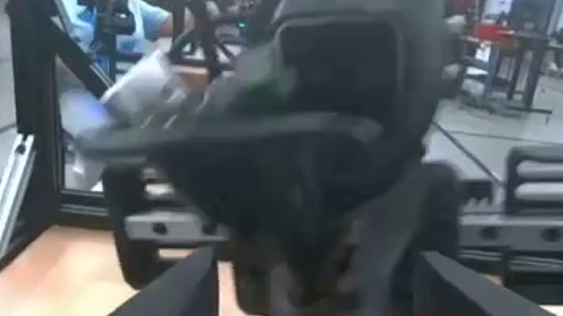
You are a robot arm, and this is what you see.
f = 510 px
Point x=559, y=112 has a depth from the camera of 467.9 cm.
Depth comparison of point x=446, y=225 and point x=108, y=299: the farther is point x=108, y=299.
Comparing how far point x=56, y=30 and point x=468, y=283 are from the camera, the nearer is point x=468, y=283.
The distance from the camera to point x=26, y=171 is 56.2 cm.
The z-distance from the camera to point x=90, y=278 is 50.6 cm.
